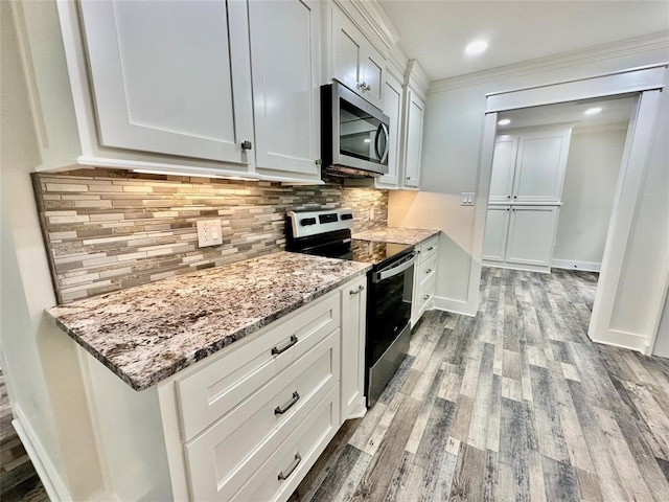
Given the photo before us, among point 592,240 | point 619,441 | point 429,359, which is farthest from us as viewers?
point 592,240

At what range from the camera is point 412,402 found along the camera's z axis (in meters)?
1.70

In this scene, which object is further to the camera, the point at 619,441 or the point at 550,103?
the point at 550,103

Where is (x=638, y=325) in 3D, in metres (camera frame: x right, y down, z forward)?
(2.55, 0.63, 2.29)

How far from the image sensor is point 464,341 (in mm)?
2412

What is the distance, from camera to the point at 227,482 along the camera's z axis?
0.78 metres

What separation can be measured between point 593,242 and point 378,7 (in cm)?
507

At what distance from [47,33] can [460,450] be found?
7.02 feet

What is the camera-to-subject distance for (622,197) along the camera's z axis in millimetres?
2176

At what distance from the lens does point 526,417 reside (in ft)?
5.19

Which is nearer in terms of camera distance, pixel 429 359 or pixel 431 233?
pixel 429 359

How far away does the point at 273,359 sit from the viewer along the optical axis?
0.88m

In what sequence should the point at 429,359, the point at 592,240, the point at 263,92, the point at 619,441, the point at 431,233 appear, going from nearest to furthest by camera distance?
the point at 263,92 < the point at 619,441 < the point at 429,359 < the point at 431,233 < the point at 592,240

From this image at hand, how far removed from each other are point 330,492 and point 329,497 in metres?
0.02

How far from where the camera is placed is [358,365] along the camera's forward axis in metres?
1.47

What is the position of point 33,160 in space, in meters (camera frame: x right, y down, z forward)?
(-0.87, -0.26, 0.79)

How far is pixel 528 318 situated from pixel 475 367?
1.27m

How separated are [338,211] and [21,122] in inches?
61.4

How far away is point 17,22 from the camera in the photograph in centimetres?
68

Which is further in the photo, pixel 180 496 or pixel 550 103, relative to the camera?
pixel 550 103

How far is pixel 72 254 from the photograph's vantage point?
86cm

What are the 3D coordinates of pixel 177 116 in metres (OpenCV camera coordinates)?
(-0.47, -0.40, 0.81)

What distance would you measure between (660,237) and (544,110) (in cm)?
207
